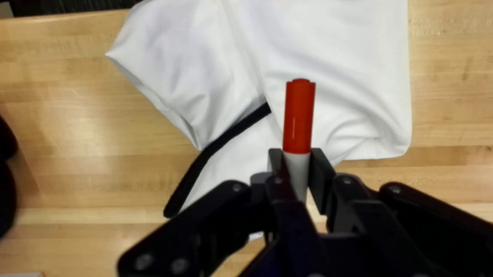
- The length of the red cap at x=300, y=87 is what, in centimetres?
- ~4.0 centimetres.
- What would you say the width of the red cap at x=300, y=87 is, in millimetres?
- ~15 millimetres.
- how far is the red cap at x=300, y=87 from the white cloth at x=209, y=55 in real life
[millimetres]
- ~203 millimetres.
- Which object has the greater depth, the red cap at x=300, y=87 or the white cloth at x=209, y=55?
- The white cloth.
